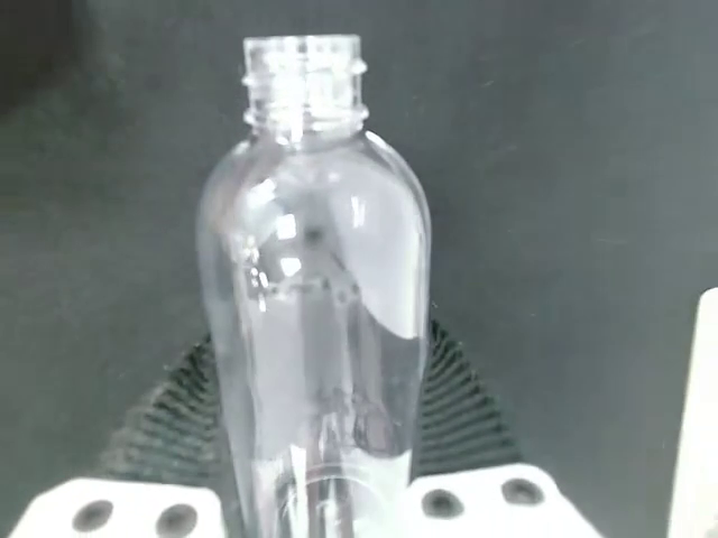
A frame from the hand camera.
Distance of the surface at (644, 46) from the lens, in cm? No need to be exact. The surface at (644, 46) sits 17 centimeters from the camera.
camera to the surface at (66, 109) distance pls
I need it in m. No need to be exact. Along the camera's viewing axis, the surface at (66, 109) is 0.14 meters out.
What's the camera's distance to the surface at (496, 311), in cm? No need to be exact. The range from the camera to the surface at (496, 311) is 18 centimeters.
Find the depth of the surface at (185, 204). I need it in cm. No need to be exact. In this image, the depth of the surface at (185, 204) is roughly 15 centimeters.
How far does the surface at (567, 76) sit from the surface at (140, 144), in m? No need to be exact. Straight-line distance, the surface at (140, 144) to the surface at (567, 76): 0.13 meters.
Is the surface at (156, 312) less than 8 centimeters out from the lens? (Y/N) N
